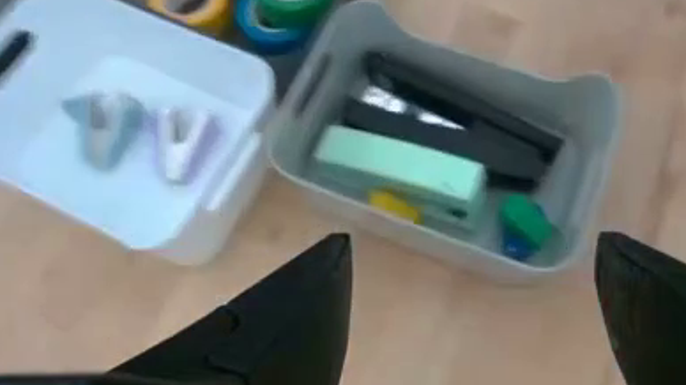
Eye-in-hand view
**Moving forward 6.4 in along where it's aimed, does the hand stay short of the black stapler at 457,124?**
Yes

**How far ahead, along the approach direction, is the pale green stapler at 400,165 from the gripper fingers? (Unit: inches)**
9.9

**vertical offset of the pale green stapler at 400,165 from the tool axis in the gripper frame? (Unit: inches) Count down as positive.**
3.1

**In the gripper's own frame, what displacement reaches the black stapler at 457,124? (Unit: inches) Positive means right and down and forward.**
(0.6, 2.6, 11.6)

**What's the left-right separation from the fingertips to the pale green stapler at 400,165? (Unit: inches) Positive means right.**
-0.9

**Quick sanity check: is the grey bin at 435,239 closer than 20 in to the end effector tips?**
Yes

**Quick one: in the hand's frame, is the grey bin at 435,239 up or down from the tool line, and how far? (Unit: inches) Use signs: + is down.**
4.1

